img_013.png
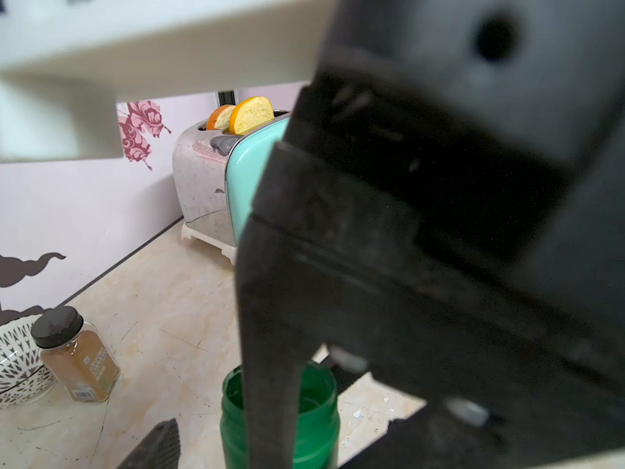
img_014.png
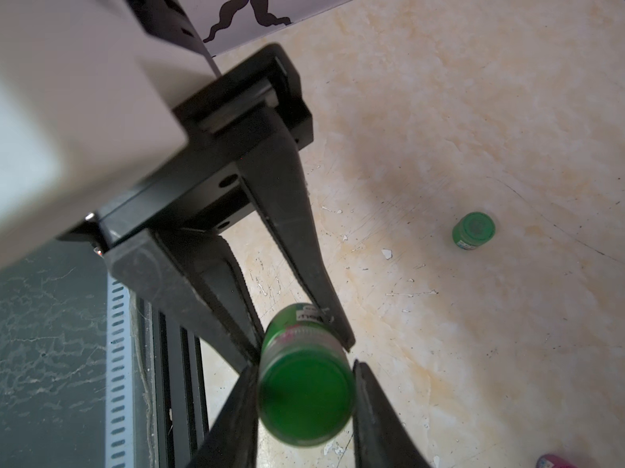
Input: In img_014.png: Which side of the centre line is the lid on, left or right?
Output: right
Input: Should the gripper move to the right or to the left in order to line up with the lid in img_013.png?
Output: left
